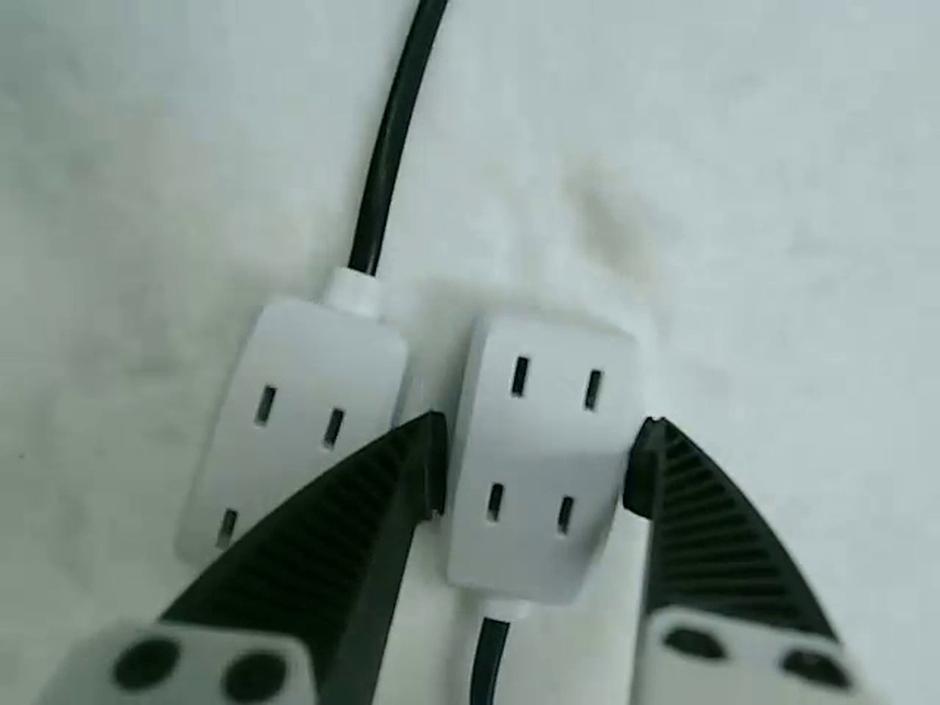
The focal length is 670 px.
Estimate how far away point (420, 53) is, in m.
0.112
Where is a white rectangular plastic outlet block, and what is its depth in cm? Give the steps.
Location: (550, 414)
Edges: (516, 598), (566, 325)
Span in pixels = sqrt((566 - 516)^2 + (598 - 325)^2) = 278 px
Physical span: about 4.7 cm
Depth = focal length * physical span / span in pixels = 670 * 4.7 / 278 = 11.3 cm
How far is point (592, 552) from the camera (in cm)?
11.2
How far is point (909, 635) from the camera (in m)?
0.132
